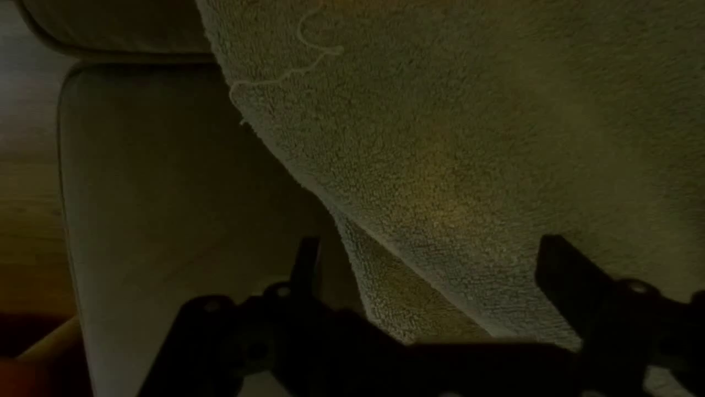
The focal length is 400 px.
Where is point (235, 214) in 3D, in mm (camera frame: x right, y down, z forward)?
(-77, 9, 259)

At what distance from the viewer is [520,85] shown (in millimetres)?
185

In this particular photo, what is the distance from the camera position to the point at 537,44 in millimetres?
185

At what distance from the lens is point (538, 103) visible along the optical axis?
18.5 centimetres

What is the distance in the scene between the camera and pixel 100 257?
288mm

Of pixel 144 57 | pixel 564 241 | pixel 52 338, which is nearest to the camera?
pixel 564 241

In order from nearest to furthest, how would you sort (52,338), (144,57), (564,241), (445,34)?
(564,241) < (445,34) < (144,57) < (52,338)

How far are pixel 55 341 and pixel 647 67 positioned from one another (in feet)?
3.190

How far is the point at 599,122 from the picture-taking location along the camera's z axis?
7.35 inches

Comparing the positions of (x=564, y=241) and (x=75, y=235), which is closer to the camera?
(x=564, y=241)

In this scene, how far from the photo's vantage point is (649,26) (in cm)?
18.0

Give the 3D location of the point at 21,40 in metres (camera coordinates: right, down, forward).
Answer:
(-0.647, -0.310, 0.785)

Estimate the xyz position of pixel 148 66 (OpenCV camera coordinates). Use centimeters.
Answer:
(-13.1, -8.5, 25.6)

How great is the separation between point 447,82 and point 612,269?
0.380 feet

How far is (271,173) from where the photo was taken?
0.819 feet

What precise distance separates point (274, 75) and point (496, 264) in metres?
0.137

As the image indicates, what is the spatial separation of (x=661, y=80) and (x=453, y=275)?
5.08 inches

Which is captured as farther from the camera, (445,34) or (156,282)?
(156,282)

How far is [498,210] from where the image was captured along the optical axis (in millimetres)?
187

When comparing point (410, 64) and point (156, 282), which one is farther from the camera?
point (156, 282)

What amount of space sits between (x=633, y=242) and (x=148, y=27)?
0.285 metres

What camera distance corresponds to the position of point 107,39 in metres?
0.246

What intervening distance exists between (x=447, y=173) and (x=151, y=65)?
0.198 metres
